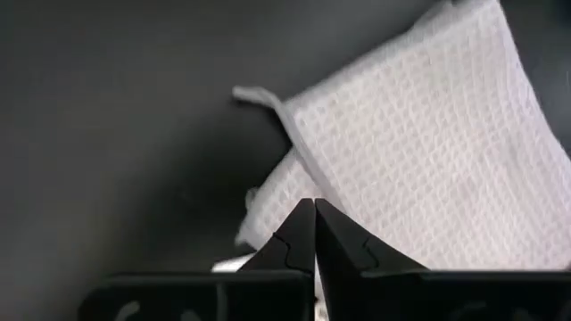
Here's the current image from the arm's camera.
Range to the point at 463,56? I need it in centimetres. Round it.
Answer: 17 centimetres
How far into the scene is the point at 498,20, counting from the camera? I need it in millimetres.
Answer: 168 millimetres
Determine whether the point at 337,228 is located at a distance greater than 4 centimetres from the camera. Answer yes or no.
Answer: yes
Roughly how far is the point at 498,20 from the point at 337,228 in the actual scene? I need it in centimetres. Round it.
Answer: 18 centimetres
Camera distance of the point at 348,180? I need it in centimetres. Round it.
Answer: 16 centimetres
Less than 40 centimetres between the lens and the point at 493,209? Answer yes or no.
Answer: yes
